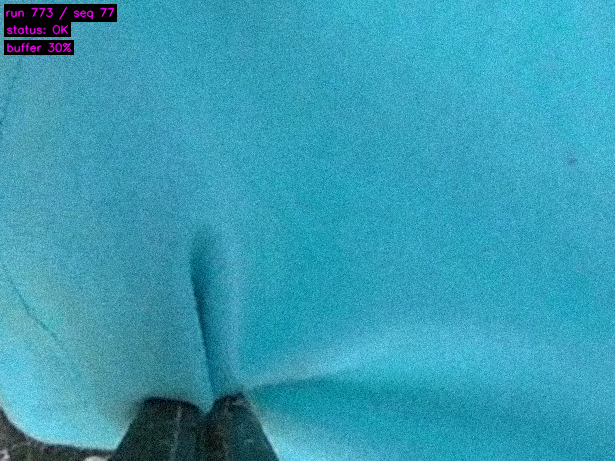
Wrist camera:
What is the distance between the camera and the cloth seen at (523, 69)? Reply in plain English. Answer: Roughly 0.209 m from the viewpoint.
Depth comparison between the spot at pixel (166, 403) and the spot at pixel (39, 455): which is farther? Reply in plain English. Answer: The spot at pixel (39, 455) is the more distant one.
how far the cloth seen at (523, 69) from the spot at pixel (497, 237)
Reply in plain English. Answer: Best guess: 0.037 m.
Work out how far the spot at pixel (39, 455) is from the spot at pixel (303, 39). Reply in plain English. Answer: Straight line: 0.147 m.
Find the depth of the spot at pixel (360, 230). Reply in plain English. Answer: About 0.196 m from the camera.
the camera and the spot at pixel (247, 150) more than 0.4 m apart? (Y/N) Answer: N
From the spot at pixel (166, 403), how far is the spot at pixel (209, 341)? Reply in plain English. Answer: Roughly 0.014 m in a straight line.
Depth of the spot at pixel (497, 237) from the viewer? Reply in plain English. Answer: Approximately 0.212 m.
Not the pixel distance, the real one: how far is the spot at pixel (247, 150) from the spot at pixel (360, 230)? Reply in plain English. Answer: approx 0.032 m
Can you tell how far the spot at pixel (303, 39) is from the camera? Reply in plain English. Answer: It's about 0.192 m away.
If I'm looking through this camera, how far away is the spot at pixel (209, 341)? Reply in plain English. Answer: Close to 0.140 m.
